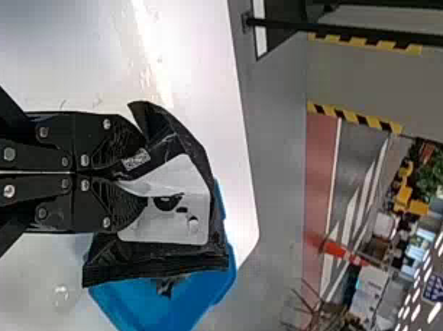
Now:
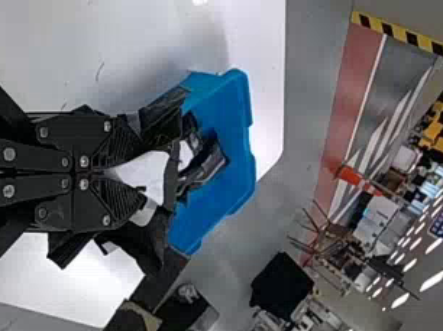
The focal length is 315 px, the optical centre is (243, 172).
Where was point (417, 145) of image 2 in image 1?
[393, 210]
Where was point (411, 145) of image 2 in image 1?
[387, 211]
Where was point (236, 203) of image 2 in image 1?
[219, 292]
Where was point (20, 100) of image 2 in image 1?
hidden
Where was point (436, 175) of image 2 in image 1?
[418, 237]
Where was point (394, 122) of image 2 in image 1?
[366, 191]
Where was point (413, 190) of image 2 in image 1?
[399, 255]
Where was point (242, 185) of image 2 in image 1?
[223, 274]
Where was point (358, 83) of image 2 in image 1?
[324, 158]
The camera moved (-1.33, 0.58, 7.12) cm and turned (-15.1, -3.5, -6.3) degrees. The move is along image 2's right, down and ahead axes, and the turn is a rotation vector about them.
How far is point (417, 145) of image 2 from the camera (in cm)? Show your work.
Match in image 1: (393, 210)
Lens distortion: small
Corrected for the turn = (393, 210) rotated by (15.1, 3.5, 6.3) degrees = (416, 144)
Shift in x = 416 - 417 = -1 px, too small to triangulate
Depth ≈ 873.7 cm
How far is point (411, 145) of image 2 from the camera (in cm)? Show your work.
Match in image 1: (387, 211)
Lens distortion: small
Corrected for the turn = (387, 211) rotated by (15.1, 3.5, 6.3) degrees = (410, 145)
Shift in x = 410 - 411 = -1 px, too small to triangulate
Depth ≈ 879.2 cm
